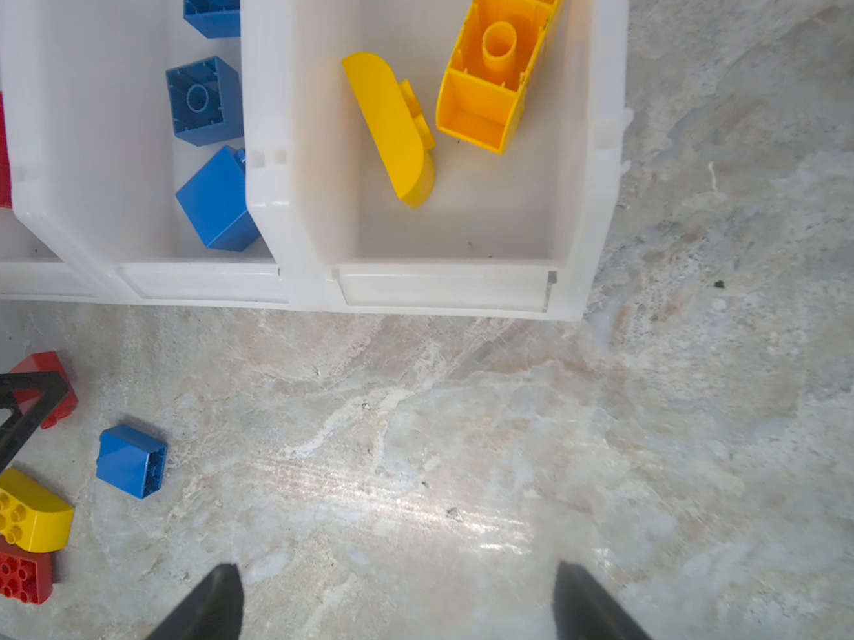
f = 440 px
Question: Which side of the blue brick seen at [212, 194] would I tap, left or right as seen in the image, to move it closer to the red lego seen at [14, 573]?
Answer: right

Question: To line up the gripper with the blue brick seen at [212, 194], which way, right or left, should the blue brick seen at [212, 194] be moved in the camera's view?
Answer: right

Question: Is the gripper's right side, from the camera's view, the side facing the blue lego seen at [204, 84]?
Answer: no

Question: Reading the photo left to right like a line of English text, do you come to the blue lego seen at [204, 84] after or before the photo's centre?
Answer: before

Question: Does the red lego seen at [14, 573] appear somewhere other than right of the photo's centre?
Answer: yes

